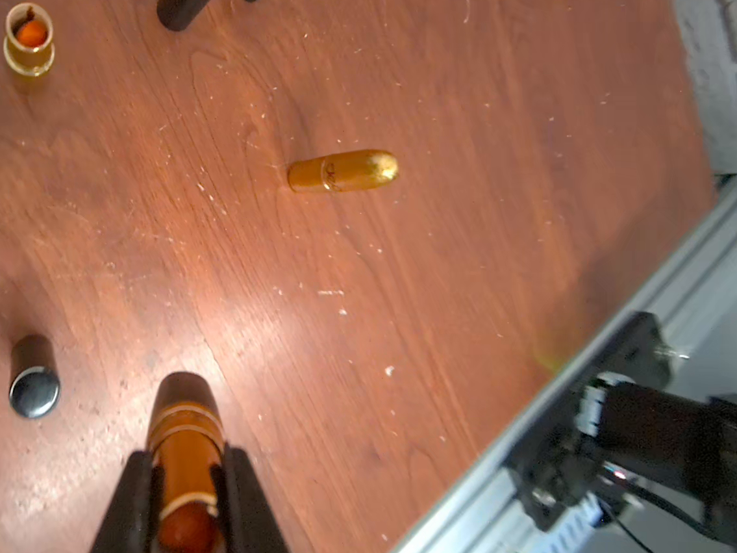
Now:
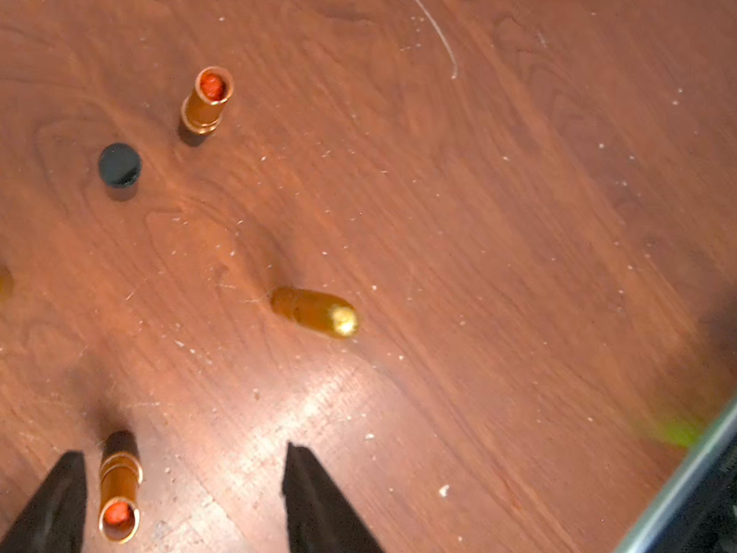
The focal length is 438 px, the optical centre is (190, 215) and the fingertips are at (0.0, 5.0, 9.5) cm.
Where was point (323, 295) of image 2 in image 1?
[360, 151]
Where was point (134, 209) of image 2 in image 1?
[182, 42]
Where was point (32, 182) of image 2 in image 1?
out of view
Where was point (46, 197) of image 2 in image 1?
out of view
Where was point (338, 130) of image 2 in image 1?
[371, 33]
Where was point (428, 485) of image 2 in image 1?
[378, 364]
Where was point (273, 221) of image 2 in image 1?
[303, 98]
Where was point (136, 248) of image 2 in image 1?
[177, 82]
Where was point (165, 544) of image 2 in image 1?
[153, 374]
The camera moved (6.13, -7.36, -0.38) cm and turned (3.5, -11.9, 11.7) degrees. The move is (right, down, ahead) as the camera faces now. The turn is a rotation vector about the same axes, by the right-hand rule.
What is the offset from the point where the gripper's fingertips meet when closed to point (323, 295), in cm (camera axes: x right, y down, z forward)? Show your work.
Same point in image 1: (360, 151)
Lens distortion: small
Corrected for the turn = (360, 151) rotated by (-3.5, 11.9, -11.7) degrees = (456, 126)
Parallax in y = 126 − 295 = -169 px
Pixels from centre = 126 − 215 = -89 px
Depth = (focal length × move down − pixels from centre × move ahead) ÷ parallax = (438 × (-7.36) − (-89) × (-0.38)) ÷ (-169) = (-3223.68 − 33.82) ÷ (-169) = -3257.5 ÷ (-169) = 19.3 cm
Right of the camera ≈ 5.8 cm
Down from the camera ≈ 3.3 cm
Offset = (right, down, depth) − fingertips = (5.8, 3.3, 19.3) − (0.0, 5.0, 9.5) = (5.8, -1.7, 9.8) cm
Would closing now pinch that exact spot? no
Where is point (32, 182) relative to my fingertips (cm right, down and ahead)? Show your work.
Same point in image 1: out of view, so can't triangulate
Depth ≈ 24.2 cm
Right of the camera = (x − centre x) × depth ÷ focal length = (32 − 190) × 24.2 ÷ 438 = -8.7 cm
Down from the camera = (y − centre y) × depth ÷ focal length = (182 − 215) × 24.2 ÷ 438 = -1.8 cm
Offset = (right, down, depth) − fingertips = (-8.7, -1.8, 24.2) − (0.0, 5.0, 9.5) = (-8.7, -6.8, 14.7) cm
Would closing now pinch that exact spot? no
